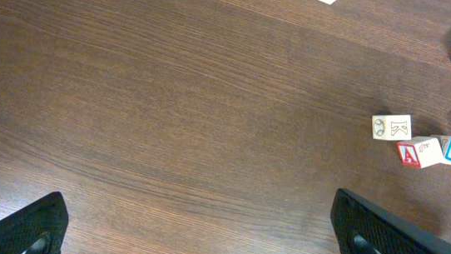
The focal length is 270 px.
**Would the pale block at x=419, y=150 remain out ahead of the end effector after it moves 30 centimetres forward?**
no

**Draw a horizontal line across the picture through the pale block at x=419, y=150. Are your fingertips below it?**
yes

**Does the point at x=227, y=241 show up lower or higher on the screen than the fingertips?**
lower

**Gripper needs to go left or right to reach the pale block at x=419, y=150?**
right

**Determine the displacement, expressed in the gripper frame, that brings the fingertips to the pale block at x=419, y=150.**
right 26.5 centimetres, down 11.4 centimetres and forward 19.9 centimetres

